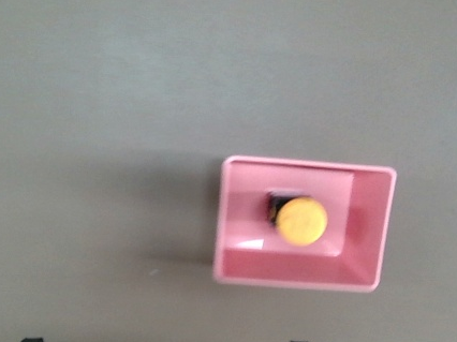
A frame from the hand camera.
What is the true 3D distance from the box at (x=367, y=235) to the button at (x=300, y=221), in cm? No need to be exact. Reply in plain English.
distance from the box at (x=367, y=235) to the button at (x=300, y=221) is roughly 8 cm
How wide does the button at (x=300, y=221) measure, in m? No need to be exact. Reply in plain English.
For the button at (x=300, y=221), the width is 0.04 m.
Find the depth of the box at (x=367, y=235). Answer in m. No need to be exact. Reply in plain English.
The estimated depth of the box at (x=367, y=235) from the camera is 0.38 m.
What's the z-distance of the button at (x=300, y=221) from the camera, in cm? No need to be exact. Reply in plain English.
From the lens, the button at (x=300, y=221) is about 34 cm away.
